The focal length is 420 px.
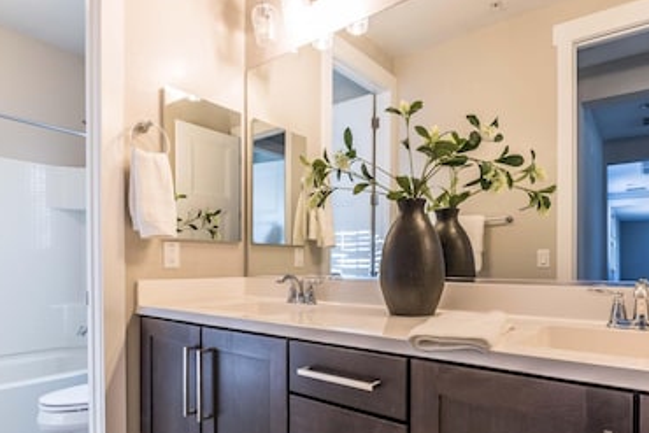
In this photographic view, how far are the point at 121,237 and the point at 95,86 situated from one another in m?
0.55

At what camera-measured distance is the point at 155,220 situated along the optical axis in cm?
161

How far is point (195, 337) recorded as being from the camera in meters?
1.36

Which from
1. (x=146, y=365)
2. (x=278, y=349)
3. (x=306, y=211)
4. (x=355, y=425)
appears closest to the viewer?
(x=355, y=425)

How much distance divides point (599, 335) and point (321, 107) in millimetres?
1381

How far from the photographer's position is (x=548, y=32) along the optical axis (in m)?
1.33

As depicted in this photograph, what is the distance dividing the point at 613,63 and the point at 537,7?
0.30 metres

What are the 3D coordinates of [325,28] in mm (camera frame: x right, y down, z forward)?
(15, -770, 1900)

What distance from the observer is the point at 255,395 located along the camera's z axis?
115 centimetres

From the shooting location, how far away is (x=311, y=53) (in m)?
1.96

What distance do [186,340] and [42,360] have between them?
2.06 meters

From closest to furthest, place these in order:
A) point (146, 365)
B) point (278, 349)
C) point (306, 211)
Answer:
point (278, 349), point (146, 365), point (306, 211)

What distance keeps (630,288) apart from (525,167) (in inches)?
18.3

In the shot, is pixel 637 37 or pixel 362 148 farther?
pixel 362 148

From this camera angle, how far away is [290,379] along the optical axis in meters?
1.06

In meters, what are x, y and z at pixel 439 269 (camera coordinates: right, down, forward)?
(0.35, 0.16, 1.22)

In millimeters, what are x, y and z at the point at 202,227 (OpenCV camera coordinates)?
(-537, 64, 1930)

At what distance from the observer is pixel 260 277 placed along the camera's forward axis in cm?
202

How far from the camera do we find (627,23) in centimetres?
119

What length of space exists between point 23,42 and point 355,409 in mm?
3333

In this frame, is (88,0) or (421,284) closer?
(421,284)

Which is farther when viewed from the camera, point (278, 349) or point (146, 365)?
point (146, 365)

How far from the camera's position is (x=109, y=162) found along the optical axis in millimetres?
1648
